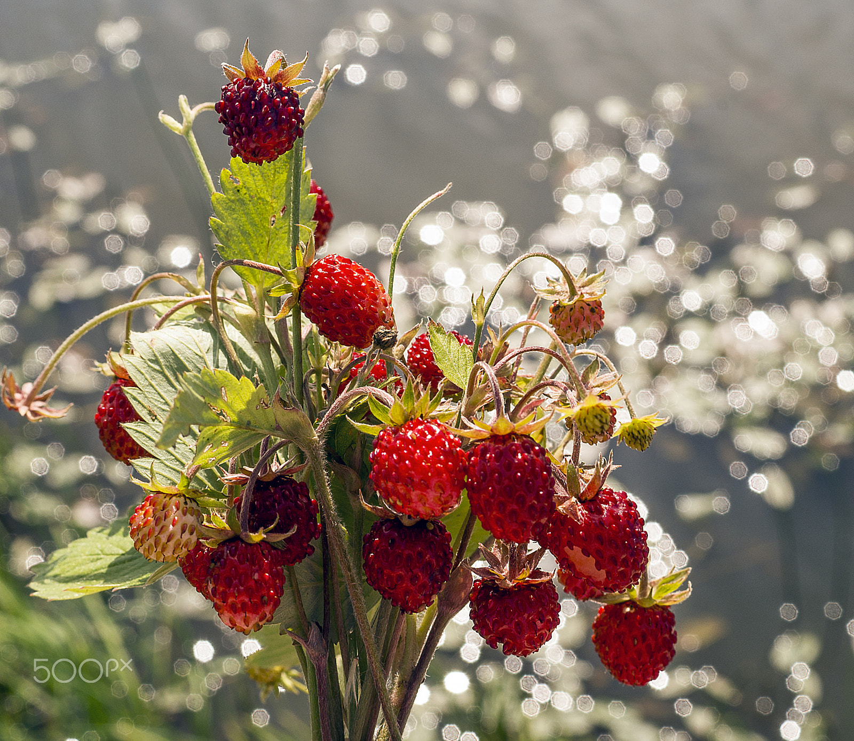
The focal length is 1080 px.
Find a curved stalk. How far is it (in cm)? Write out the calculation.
Position in the image: (91, 327)
Opposite edges: (24, 400), (181, 296)
Apparent size = sqrt((181 - 24)**2 + (400 - 296)**2) = 188 px
Actual size ~ 3.2 cm
Depth = focal length * actual size / apparent size = 1080 * 3.2 / 188 = 18.4 cm
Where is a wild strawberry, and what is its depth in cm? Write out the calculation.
Position in the image: (260, 108)
Opposite edges: (247, 41), (259, 163)
Apparent size = sqrt((259 - 247)**2 + (163 - 41)**2) = 123 px
Actual size ~ 1.9 cm
Depth = focal length * actual size / apparent size = 1080 * 1.9 / 123 = 16.7 cm
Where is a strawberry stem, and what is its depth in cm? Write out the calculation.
Position in the image: (293, 260)
Opposite edges: (295, 142), (301, 404)
Apparent size = sqrt((301 - 295)**2 + (404 - 142)**2) = 262 px
Actual size ~ 4.3 cm
Depth = focal length * actual size / apparent size = 1080 * 4.3 / 262 = 17.7 cm
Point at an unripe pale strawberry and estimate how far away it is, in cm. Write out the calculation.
Position in the image: (165, 526)
Opposite edges: (137, 550), (194, 502)
Apparent size = sqrt((194 - 137)**2 + (550 - 502)**2) = 75 px
Actual size ~ 1.1 cm
Depth = focal length * actual size / apparent size = 1080 * 1.1 / 75 = 15.8 cm
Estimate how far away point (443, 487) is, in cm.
15.6
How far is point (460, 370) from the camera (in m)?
0.165
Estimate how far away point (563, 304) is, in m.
0.183
